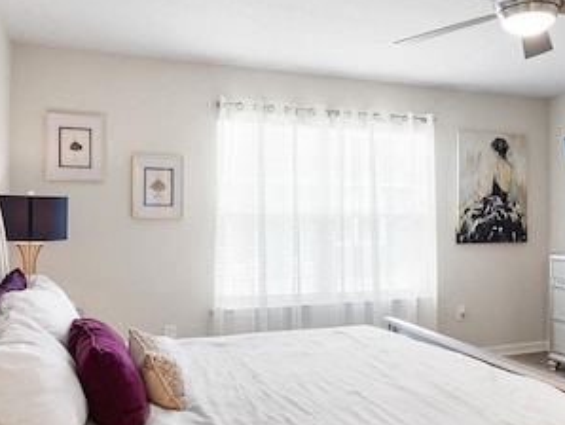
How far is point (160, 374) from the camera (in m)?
1.905
